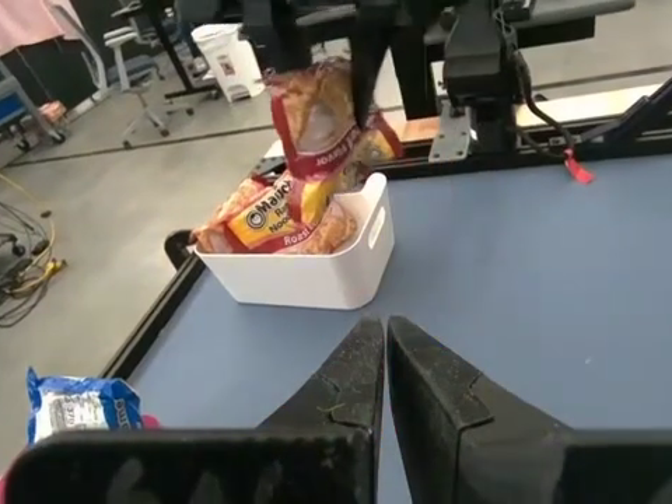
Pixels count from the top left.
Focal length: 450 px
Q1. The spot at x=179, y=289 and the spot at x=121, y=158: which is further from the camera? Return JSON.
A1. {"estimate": "spot at x=121, y=158"}

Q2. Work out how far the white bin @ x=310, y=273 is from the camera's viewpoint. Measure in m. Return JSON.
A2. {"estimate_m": 0.44}

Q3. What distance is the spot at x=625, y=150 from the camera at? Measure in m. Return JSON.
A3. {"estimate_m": 0.52}

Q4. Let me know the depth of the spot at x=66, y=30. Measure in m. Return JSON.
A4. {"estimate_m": 4.30}

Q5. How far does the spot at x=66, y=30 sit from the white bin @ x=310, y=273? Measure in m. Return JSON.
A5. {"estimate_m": 5.08}

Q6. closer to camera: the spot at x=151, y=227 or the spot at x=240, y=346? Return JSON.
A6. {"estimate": "spot at x=240, y=346"}

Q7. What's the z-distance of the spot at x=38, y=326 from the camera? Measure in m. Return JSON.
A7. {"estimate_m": 2.19}

